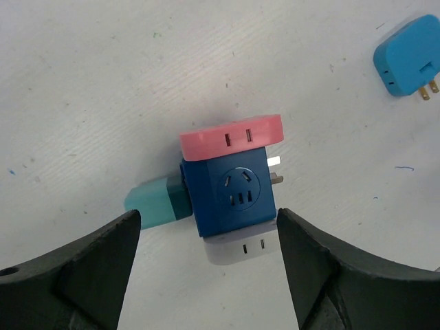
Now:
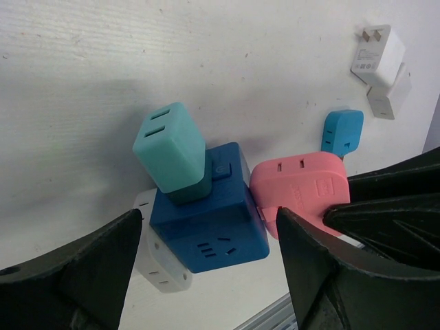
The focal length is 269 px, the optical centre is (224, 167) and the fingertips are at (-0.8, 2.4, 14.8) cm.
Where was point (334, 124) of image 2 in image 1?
[384, 61]
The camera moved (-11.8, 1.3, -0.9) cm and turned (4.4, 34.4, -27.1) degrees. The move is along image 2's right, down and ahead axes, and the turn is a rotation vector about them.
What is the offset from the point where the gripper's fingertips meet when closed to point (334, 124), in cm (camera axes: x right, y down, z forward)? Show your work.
Match in image 1: (384, 61)
Lens distortion: small
Corrected for the turn = (384, 61) rotated by (-4.4, -34.4, 27.1) degrees = (230, 134)
Parallax in x = 230 - 334 = -104 px
Pixels from centre = 230 - 224 = 6 px
Depth = (focal length · move right - pixels from centre · move ahead) / parallax = (269 · (-11.8) - 6 · (-0.9)) / (-104) = (-3174.2 - (-5.4)) / (-104) = -3168.8 / (-104) = 30.5 cm
Right of the camera = (x - centre x) · depth / focal length = (334 - 224) · 30.5 / 269 = 12.5 cm
Down from the camera = (y - centre y) · depth / focal length = (124 - 167) · 30.5 / 269 = -4.9 cm
From the fingertips = (right, down, depth) - fingertips = (12.5, -4.9, 30.5) - (-0.8, 2.4, 14.8) = (13.3, -7.3, 15.7) cm
Between the fingers? no
